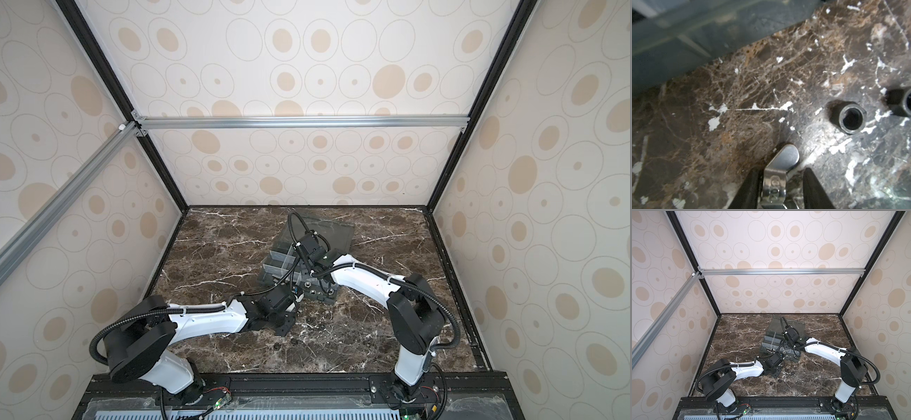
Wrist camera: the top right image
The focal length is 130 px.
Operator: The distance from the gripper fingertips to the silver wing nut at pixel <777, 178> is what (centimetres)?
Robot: 0.6 centimetres
